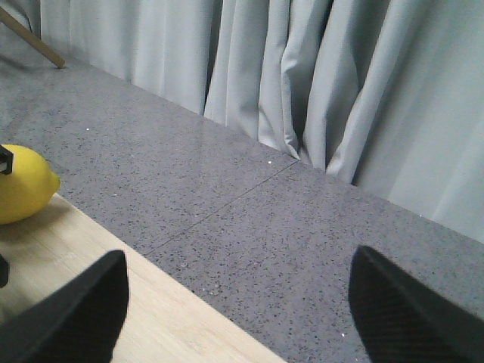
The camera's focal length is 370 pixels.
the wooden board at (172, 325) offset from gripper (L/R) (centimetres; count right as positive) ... -5.0
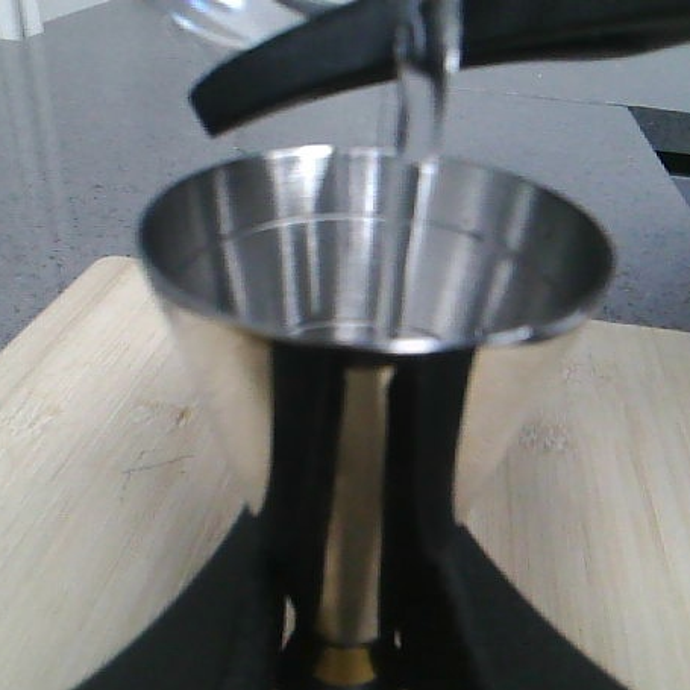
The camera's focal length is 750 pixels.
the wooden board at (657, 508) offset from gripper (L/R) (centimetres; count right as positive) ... 9.2
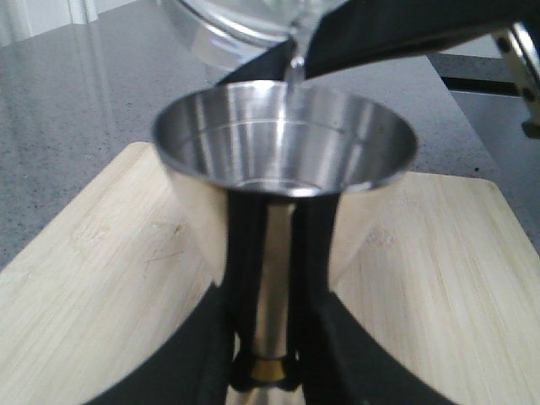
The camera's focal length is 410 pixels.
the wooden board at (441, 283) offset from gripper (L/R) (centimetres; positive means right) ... 9.0
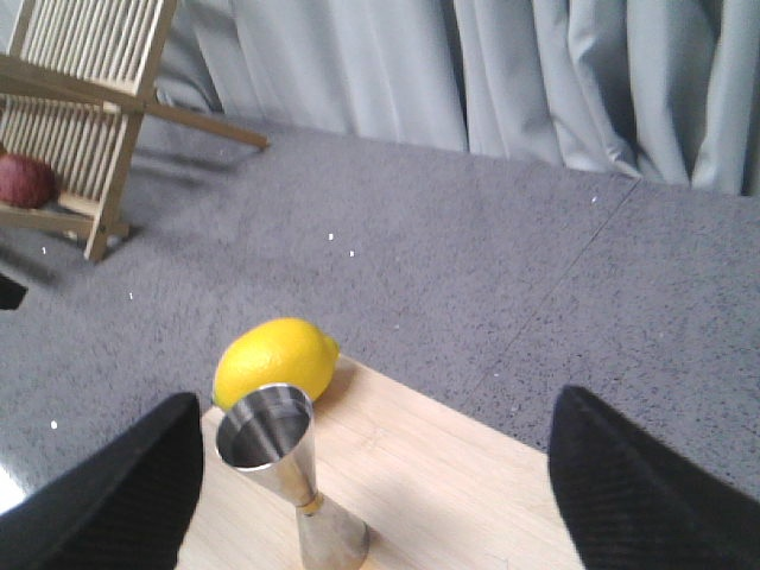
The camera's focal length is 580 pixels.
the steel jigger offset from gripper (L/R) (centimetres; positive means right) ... -5.7
